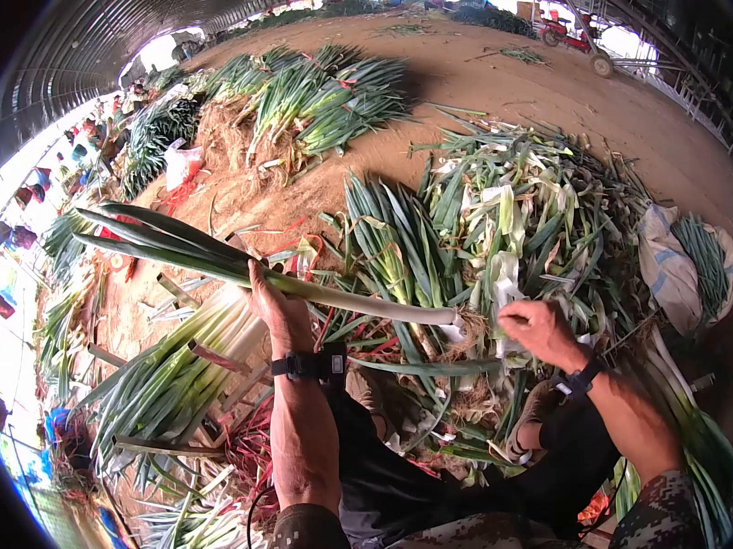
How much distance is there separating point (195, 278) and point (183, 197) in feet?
2.555

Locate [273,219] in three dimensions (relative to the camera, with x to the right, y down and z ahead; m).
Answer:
(-0.444, -0.256, 1.266)

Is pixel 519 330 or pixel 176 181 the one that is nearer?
pixel 519 330

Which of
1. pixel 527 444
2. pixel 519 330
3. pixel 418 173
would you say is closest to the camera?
pixel 519 330

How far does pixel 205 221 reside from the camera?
138.3cm

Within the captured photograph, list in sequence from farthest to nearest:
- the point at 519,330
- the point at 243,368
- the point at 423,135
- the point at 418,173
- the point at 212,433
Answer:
1. the point at 423,135
2. the point at 418,173
3. the point at 212,433
4. the point at 243,368
5. the point at 519,330

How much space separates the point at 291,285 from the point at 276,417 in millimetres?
201

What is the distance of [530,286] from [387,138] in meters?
1.152

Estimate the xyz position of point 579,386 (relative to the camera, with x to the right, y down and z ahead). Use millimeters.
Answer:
(277, 151, 271)

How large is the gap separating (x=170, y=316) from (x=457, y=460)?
1.319 m

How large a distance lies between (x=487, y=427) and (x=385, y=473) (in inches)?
20.49

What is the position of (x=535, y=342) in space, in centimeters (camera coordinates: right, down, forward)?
(22.4, 9.3, 31.9)

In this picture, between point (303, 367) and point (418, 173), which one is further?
point (418, 173)

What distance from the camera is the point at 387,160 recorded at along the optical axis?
137.1 centimetres

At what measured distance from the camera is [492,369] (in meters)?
0.739

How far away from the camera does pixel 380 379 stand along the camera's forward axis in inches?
32.49

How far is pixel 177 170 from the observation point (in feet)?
5.107

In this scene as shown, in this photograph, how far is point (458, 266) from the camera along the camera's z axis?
922 mm

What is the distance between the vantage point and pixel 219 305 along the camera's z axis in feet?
2.482

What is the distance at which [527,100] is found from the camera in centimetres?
168.9

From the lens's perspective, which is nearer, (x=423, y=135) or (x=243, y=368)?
(x=243, y=368)

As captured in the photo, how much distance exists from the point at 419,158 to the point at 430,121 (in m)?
0.431

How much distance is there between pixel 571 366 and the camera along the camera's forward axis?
27.8 centimetres
